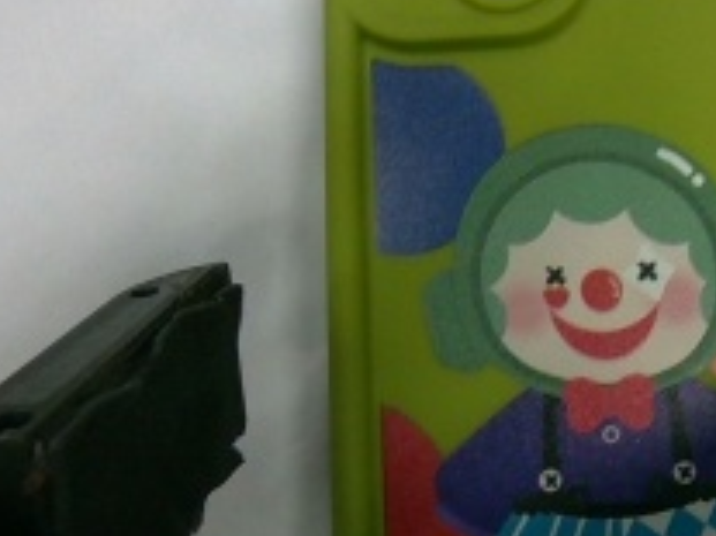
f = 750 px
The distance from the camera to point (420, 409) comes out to 10.4 cm.
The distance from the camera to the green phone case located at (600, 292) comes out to 10.1 cm.
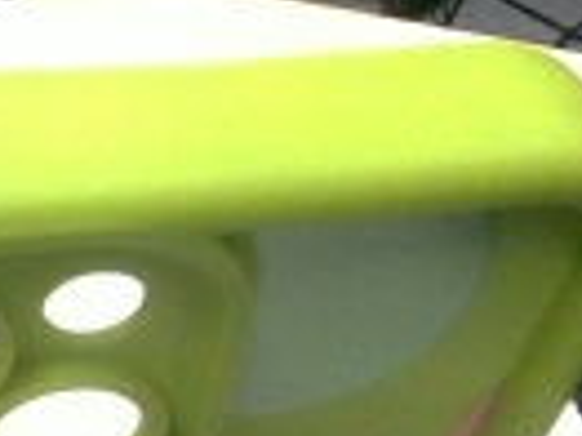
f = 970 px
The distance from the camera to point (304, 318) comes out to 7.9 cm.
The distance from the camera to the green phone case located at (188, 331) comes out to 7.5 cm.
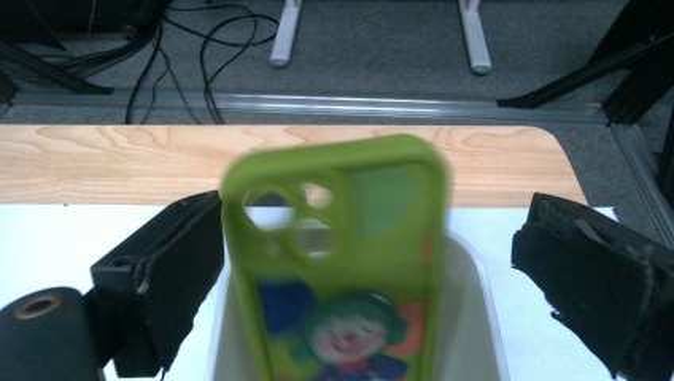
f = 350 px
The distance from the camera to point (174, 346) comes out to 6.9 cm.
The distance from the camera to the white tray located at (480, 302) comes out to 12.8 cm.
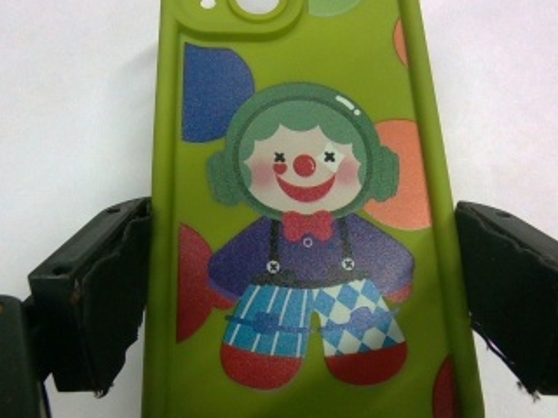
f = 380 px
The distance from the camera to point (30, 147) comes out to 15.1 cm.
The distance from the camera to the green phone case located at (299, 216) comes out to 8.7 cm.
